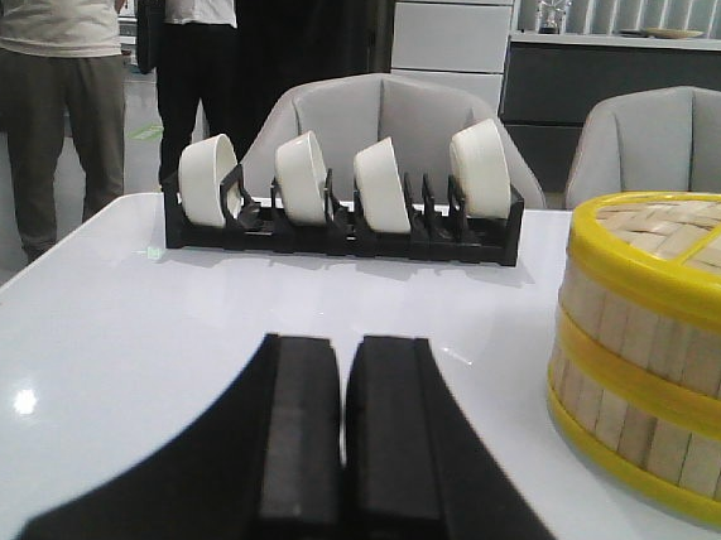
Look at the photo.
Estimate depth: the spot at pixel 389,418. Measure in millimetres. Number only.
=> 92
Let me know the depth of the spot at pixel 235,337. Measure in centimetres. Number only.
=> 53
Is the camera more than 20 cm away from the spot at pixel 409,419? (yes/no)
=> no
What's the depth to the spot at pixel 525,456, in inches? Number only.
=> 16
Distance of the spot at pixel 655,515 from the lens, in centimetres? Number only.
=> 37
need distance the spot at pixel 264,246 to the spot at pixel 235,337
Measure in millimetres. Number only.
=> 196
